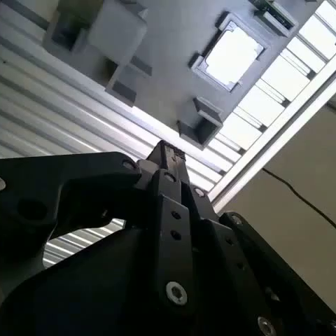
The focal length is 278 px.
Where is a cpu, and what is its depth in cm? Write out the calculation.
Location: (231, 52)
Edge pixels: (215, 44), (247, 69)
Span in pixels = sqrt((247 - 215)^2 + (69 - 44)^2) = 41 px
True span ≈ 4.3 cm
Distance from the camera = focal length * true span / span in pixels = 278 * 4.3 / 41 = 29.2 cm
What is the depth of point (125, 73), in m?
0.31
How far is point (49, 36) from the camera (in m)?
0.25
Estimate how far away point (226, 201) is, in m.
0.41
